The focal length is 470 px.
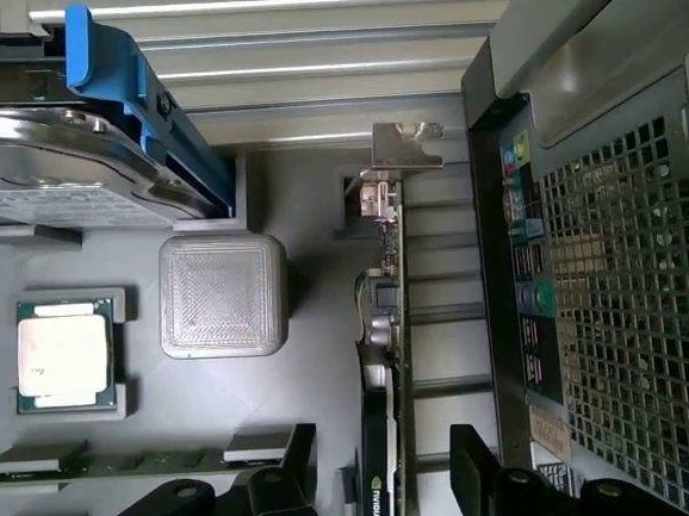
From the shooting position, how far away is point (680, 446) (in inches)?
5.13

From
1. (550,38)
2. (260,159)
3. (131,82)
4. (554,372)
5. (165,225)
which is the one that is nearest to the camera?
(131,82)

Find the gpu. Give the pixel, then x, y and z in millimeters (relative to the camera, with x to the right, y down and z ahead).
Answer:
[384, 362], at (15, 38, 171)

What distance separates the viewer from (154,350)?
241mm

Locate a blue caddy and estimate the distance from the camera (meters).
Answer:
(113, 66), 0.098 meters

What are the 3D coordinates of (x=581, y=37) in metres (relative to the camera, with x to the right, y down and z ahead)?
(0.100, -0.093, 0.195)

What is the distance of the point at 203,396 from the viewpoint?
0.791 feet

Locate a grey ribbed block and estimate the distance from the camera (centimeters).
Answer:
(221, 293), 10.8 centimeters

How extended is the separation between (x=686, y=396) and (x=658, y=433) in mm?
19

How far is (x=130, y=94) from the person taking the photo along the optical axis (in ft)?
0.337

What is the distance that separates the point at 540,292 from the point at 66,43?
0.196m

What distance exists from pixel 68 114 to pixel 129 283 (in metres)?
0.155

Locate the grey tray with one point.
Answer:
(314, 206)

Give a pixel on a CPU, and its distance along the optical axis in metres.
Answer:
(66, 352), 0.226 metres

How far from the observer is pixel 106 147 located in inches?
4.66

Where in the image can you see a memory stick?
(99, 461)

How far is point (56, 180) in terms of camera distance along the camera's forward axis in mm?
141

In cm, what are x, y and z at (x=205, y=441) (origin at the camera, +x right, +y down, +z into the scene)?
(-7.1, 9.4, 24.0)

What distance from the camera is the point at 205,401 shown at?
0.241m

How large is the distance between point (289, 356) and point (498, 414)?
0.111 meters

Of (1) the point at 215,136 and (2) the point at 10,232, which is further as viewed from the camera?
(1) the point at 215,136

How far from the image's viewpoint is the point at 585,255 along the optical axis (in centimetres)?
17.1
